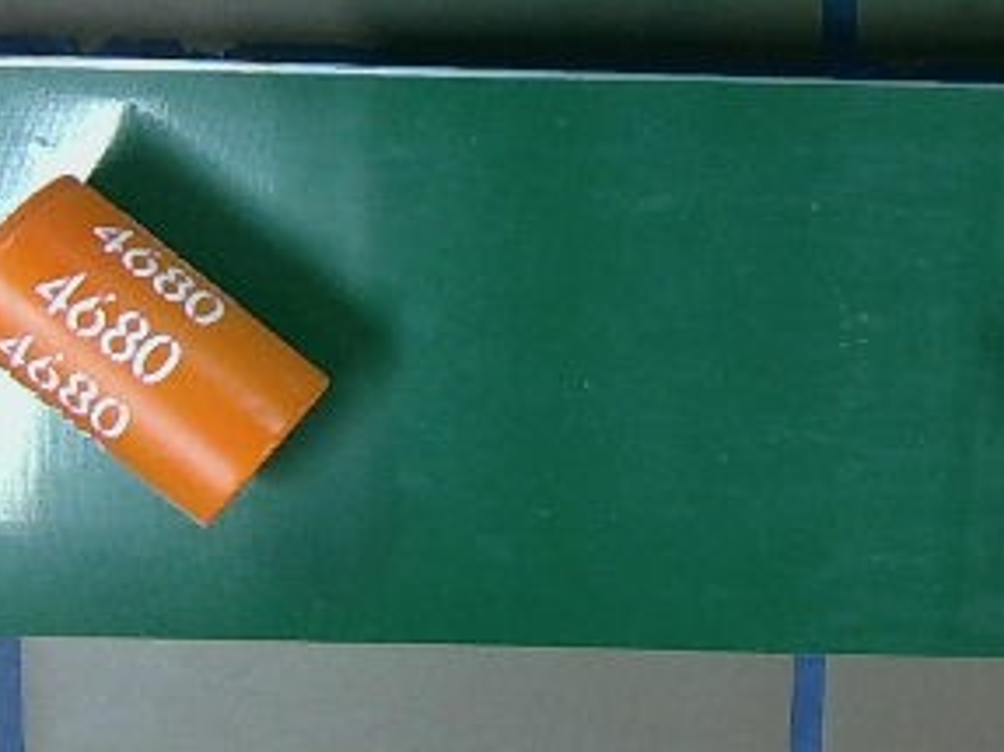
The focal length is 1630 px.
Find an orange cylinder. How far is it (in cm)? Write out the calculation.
Pixel: (71, 292)
Opposite edges: (71, 420), (191, 269)
Size in pixels = √((191 − 71)² + (420 − 269)²) = 193 px
Physical size ≈ 4.5 cm
Depth = focal length × physical size ÷ size in pixels = 1630 × 4.5 ÷ 193 = 38.0 cm
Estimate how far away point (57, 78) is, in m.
0.404
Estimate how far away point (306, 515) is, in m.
0.421
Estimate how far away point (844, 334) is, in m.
0.415
